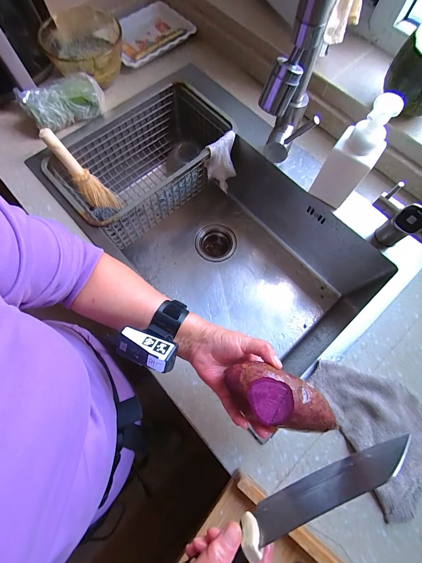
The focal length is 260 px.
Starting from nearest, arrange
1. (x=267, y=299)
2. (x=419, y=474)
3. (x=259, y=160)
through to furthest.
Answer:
(x=419, y=474) < (x=259, y=160) < (x=267, y=299)

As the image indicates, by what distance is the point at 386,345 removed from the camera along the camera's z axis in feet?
1.367

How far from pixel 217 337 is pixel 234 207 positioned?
0.477 meters

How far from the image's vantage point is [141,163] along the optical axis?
0.679 m

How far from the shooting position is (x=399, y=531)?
340 mm

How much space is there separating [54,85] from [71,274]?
0.470 m

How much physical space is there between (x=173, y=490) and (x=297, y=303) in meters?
0.941

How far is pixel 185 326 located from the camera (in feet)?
1.053

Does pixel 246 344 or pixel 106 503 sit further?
pixel 106 503

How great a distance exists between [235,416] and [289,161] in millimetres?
478

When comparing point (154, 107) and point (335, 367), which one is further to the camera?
point (154, 107)

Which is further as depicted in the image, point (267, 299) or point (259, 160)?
point (267, 299)

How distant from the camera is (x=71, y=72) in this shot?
0.524m

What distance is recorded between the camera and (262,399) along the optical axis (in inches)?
10.88

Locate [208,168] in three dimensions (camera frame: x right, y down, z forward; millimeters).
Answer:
(-6, -249, 566)

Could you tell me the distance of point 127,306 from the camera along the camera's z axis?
313 mm

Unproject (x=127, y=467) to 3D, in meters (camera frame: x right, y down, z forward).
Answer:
(-0.121, 0.272, 0.376)

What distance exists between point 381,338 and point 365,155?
11.44 inches

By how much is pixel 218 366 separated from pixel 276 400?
0.077m

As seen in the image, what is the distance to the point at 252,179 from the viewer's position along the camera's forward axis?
2.065 ft

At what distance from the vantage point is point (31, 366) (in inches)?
7.65

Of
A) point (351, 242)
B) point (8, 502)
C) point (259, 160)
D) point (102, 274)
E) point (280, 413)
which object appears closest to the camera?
point (8, 502)

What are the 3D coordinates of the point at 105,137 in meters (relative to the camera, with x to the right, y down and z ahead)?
(-0.239, -0.324, 0.581)
